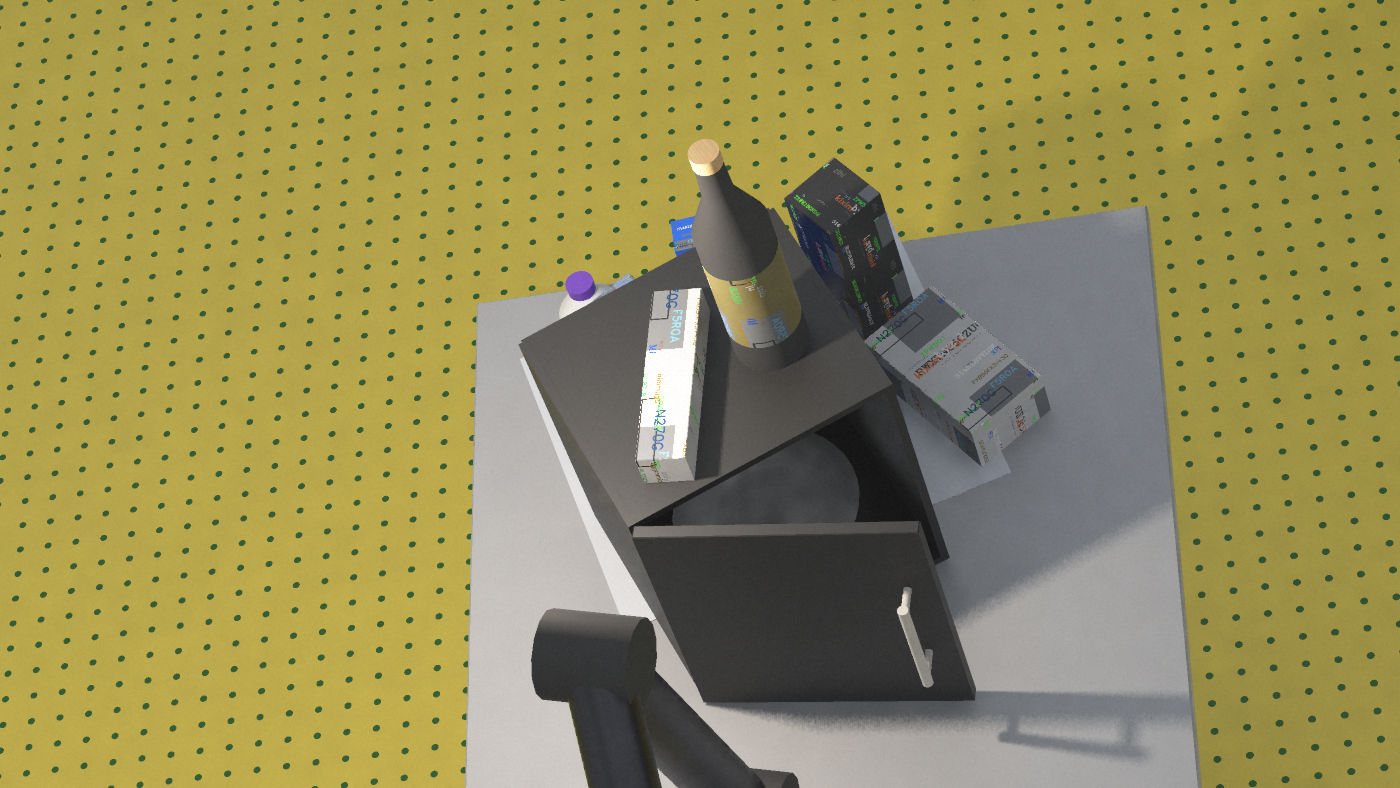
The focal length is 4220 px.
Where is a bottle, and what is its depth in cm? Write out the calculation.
Location: (745, 267)
Opposite edges: (703, 267), (778, 241)
Apparent size = sqrt((778 - 703)^2 + (267 - 241)^2) = 79 px
Physical size ≈ 7.5 cm
Depth = focal length * physical size / apparent size = 4220 * 7.5 / 79 = 400.6 cm
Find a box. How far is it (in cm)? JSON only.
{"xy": [850, 245], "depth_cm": 436.7}
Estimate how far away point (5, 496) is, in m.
5.465
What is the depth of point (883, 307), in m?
4.471
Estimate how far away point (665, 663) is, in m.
4.322
